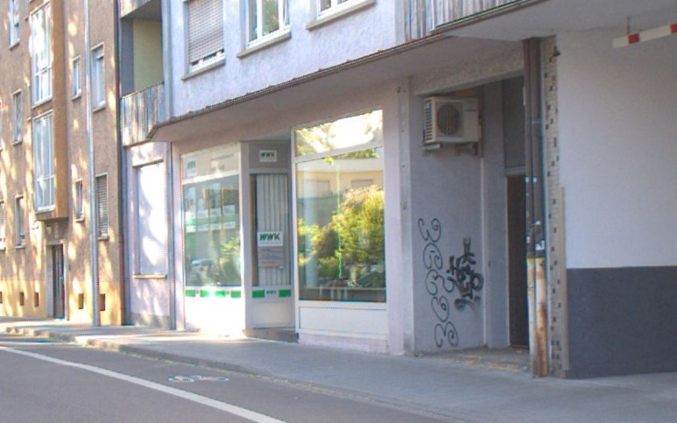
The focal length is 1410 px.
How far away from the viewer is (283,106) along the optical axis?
2383cm

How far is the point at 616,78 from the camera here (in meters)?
16.9

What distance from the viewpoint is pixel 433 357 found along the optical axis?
18202 millimetres

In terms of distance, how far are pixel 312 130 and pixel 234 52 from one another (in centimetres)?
362

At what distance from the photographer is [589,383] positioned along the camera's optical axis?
1505 cm

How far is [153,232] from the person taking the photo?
1208 inches

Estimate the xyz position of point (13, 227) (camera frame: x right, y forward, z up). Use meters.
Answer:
(-9.92, 42.51, -0.44)

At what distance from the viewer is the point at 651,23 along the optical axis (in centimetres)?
1547

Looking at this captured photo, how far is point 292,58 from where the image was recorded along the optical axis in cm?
2357

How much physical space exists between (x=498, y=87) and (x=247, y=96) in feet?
15.2

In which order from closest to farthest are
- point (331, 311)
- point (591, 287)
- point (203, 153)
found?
point (591, 287) < point (331, 311) < point (203, 153)

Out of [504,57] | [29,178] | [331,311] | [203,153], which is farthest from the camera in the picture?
[29,178]

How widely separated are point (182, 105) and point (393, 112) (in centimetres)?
906

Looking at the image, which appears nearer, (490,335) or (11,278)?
(490,335)

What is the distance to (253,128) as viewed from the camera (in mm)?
25040

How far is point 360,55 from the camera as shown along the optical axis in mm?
21386

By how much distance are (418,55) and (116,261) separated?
51.2ft

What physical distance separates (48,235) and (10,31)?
7.09 metres

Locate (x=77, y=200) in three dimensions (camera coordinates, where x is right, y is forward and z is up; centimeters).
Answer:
(-666, 3578, 28)

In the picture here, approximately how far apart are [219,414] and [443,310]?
23.0 ft

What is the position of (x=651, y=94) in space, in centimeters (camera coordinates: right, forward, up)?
(365, 1712, 130)

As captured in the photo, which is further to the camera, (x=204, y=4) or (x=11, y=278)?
(x=11, y=278)

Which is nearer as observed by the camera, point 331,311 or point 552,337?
point 552,337
